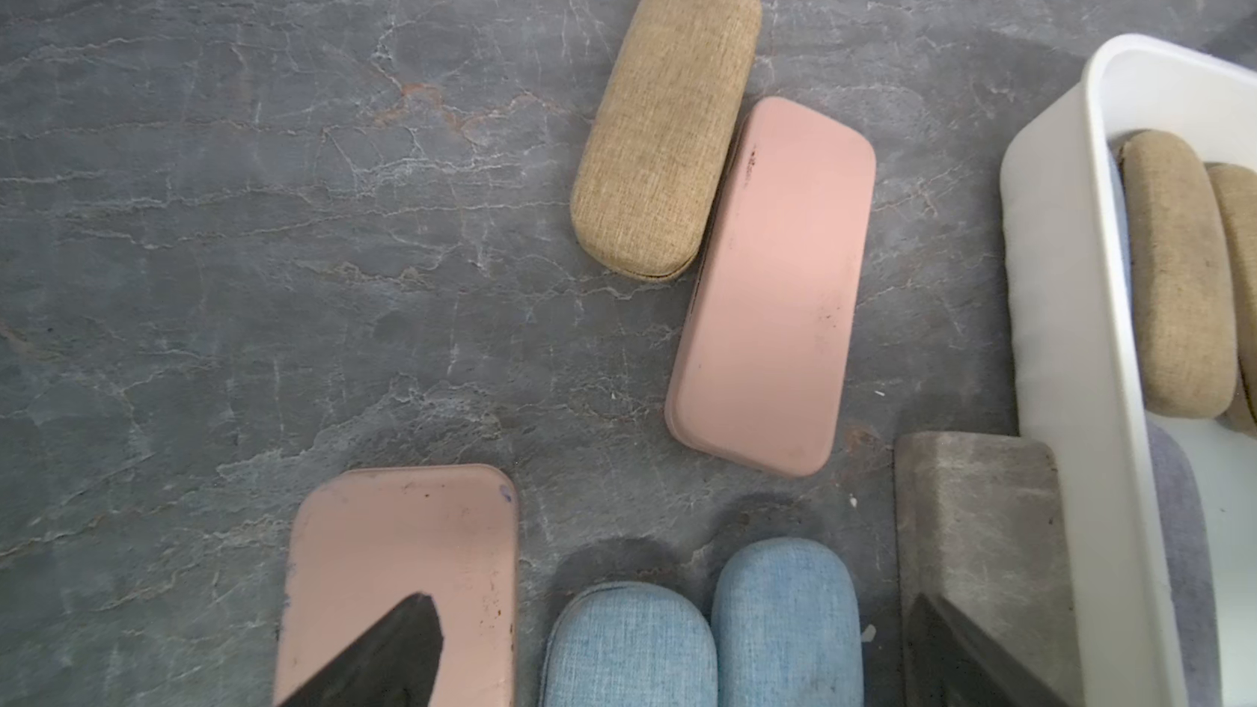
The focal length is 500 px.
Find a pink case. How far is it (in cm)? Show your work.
Pixel: (758, 377)
Edges: (739, 462), (825, 116)
Apparent span = √((825 − 739)² + (462 − 116)²) = 357 px
True span ≈ 16.1 cm
Depth = focal length × true span / apparent span = 500 × 16.1 / 357 = 22.5 cm
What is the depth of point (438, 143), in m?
0.23
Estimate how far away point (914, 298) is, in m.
0.27
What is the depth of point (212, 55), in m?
0.21
